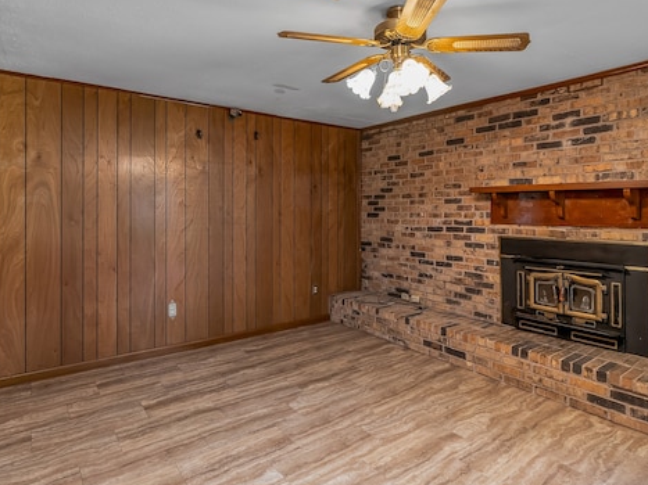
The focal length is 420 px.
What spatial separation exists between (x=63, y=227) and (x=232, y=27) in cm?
228

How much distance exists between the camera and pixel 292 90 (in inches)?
143

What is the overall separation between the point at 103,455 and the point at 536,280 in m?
3.28

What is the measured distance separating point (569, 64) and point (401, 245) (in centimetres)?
249

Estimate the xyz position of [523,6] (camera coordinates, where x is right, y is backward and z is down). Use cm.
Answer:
(103, -205, -121)

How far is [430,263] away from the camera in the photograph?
439 cm

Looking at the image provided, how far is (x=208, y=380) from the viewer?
345cm

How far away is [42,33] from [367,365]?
10.6 feet

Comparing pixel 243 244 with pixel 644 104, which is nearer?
pixel 644 104

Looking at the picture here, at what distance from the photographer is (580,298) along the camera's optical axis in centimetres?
312

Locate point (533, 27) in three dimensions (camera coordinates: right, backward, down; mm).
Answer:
(1200, -2279, -1235)

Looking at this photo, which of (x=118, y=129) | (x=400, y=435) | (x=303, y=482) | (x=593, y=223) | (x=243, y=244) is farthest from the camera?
(x=243, y=244)

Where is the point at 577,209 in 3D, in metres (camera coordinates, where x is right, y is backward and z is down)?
(2.03, -3.16, -0.26)

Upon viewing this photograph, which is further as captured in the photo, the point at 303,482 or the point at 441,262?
the point at 441,262

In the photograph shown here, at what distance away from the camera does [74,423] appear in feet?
9.30

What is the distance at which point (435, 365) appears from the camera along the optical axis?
142 inches

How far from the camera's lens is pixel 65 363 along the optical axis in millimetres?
3663

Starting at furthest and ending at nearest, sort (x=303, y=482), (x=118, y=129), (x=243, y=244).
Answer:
(x=243, y=244) > (x=118, y=129) > (x=303, y=482)

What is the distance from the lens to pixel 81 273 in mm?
3710

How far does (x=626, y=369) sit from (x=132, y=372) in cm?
375

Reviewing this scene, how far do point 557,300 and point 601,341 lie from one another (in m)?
0.44

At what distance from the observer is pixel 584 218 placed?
3114 mm
